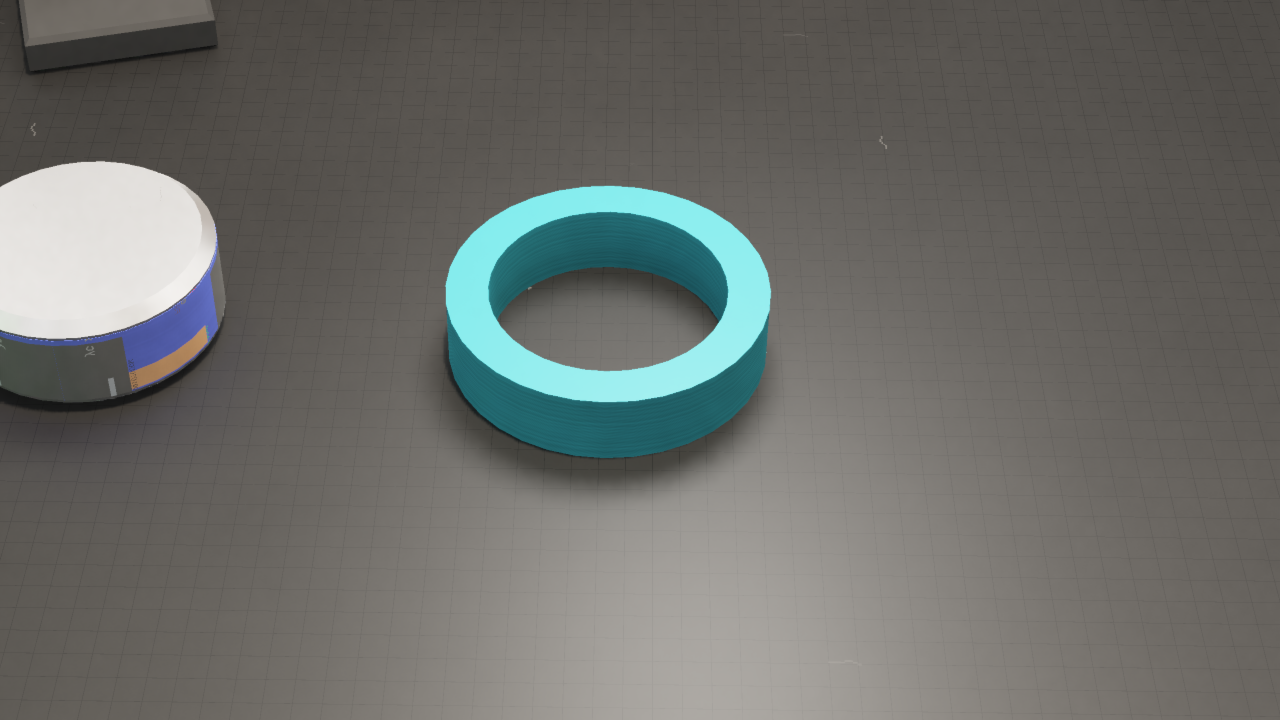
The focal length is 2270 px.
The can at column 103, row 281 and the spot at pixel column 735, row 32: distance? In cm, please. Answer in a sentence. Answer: The distance of the can at column 103, row 281 from the spot at pixel column 735, row 32 is about 27.7 cm.
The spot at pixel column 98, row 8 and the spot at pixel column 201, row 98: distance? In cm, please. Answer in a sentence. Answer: The distance of the spot at pixel column 98, row 8 from the spot at pixel column 201, row 98 is about 5.6 cm.
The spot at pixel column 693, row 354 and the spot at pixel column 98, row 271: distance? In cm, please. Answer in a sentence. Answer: The distance of the spot at pixel column 693, row 354 from the spot at pixel column 98, row 271 is about 18.6 cm.
